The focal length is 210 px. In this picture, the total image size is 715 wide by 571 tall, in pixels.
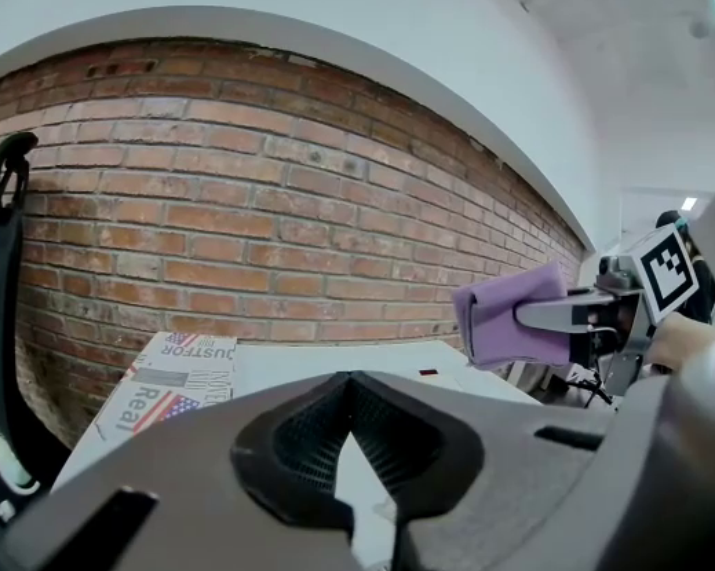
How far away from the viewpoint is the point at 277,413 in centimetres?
6.6

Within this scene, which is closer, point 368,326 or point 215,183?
point 215,183

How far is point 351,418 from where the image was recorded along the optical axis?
0.10 metres

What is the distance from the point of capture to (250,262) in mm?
410

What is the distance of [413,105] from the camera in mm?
470

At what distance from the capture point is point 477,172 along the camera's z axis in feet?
2.05

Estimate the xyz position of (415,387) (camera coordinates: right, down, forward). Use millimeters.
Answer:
(27, 48, 92)

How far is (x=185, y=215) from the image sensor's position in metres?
0.33

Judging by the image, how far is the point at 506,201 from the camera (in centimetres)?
72.9

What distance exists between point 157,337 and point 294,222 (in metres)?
0.37

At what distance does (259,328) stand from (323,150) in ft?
1.44

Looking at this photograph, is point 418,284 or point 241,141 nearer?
point 241,141

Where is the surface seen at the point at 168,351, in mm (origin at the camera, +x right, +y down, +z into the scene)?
(-332, 124, 283)

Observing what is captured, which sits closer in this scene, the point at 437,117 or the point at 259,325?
the point at 259,325

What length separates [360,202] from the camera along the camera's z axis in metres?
0.48

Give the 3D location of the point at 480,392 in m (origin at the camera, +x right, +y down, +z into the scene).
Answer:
(0.276, 0.244, 0.410)

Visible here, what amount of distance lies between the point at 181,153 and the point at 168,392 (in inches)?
17.44

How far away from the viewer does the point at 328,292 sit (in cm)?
50.1

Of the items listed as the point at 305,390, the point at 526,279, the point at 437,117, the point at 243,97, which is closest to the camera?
the point at 305,390

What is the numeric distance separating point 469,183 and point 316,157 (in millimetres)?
520

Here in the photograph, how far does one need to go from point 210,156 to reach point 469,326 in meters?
0.54

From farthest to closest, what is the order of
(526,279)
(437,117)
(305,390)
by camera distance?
(437,117) > (526,279) > (305,390)

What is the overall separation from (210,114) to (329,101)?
276mm
